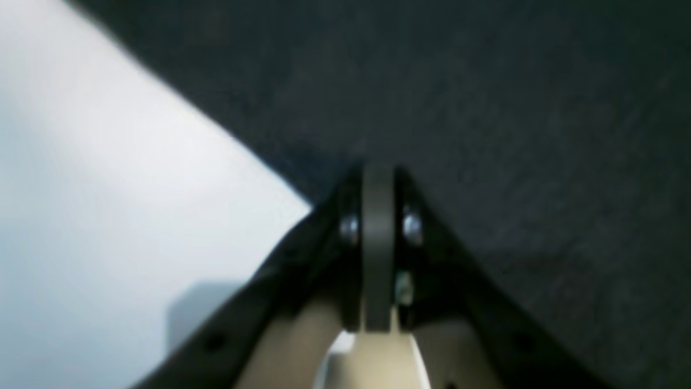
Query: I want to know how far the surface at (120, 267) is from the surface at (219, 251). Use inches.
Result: 1.1 inches
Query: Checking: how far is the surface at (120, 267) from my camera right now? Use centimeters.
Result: 11.1 centimeters
